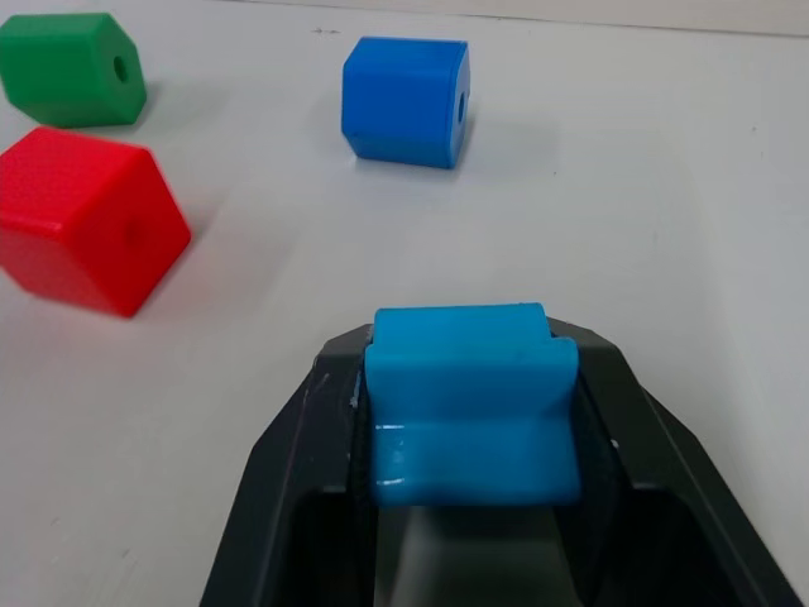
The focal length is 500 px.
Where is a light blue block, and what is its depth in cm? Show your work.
Pixel: (472, 381)
Endpoints: (372, 406), (570, 404)
Span in pixels = √((570 - 372)² + (406 - 404)²) = 198 px
True span ≈ 2.8 cm
Distance = focal length × true span / span in pixels = 500 × 2.8 / 198 = 7.1 cm
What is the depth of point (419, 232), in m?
0.136
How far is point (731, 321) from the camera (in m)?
0.114
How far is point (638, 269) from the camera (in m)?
0.124
